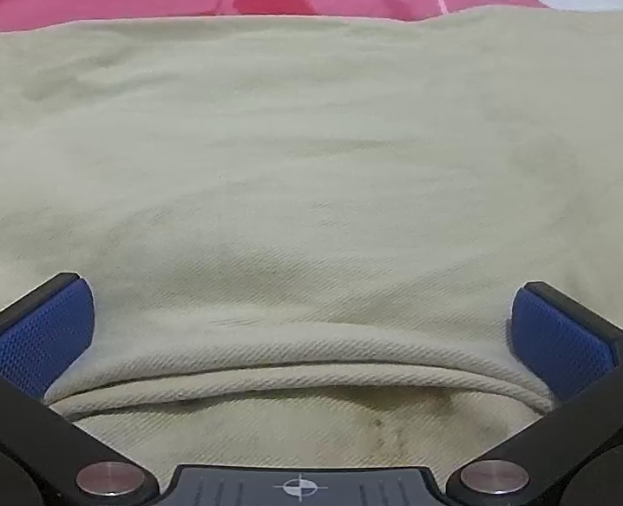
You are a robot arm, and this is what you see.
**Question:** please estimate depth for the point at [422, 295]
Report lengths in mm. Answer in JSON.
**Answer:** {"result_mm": 146}

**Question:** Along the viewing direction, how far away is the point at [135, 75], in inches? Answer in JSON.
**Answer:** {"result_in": 8.5}

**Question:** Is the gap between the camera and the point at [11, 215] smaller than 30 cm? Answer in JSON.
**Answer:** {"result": true}

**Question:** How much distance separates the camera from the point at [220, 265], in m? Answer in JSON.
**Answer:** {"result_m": 0.150}

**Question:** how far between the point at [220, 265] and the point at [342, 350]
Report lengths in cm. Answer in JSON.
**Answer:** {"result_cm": 3.7}

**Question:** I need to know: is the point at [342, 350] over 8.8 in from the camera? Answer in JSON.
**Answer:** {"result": false}

